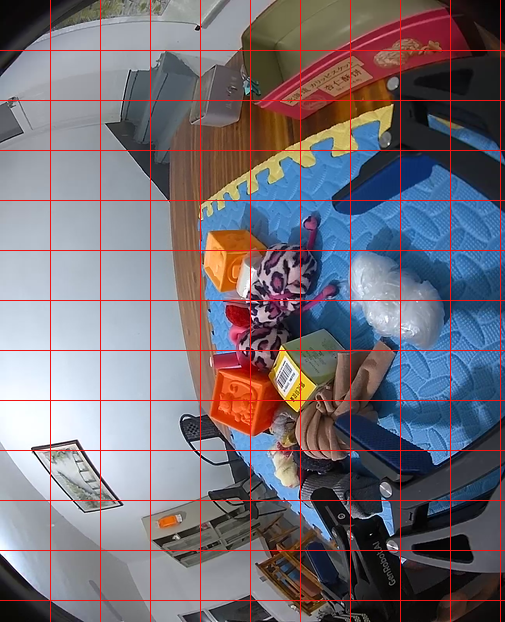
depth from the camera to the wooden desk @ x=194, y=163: 45.6 cm.
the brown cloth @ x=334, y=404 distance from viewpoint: 16.6 cm.
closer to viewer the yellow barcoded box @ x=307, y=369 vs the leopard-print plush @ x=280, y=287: The yellow barcoded box.
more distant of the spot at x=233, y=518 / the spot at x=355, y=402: The spot at x=233, y=518.
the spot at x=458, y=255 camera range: 10.5 cm.
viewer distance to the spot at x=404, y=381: 15.3 cm.
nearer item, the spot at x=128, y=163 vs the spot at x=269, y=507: The spot at x=128, y=163.
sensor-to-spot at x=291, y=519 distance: 211.4 cm.
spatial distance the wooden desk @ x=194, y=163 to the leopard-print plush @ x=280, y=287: 45.6 cm.
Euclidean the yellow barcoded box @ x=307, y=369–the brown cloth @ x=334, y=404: 3.5 cm.
